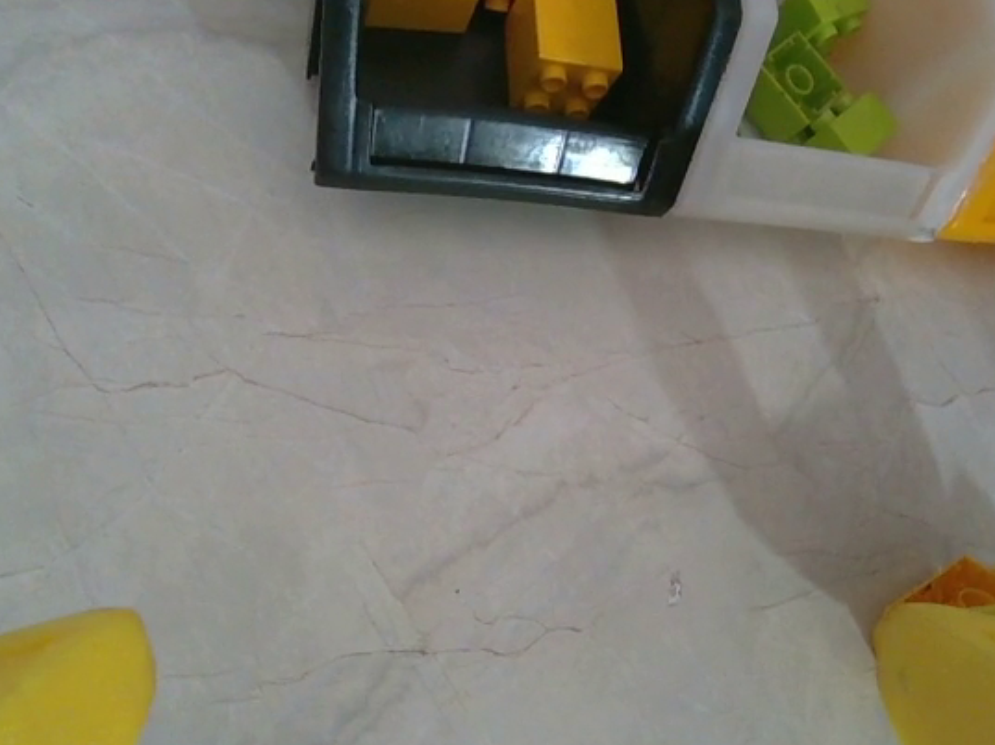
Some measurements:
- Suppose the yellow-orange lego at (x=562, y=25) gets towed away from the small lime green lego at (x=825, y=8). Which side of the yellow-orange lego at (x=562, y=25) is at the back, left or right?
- right
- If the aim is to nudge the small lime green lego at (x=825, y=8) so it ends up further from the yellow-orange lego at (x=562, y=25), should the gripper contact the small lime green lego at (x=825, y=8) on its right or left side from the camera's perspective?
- left
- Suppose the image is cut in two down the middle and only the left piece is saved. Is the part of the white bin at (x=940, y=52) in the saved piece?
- no
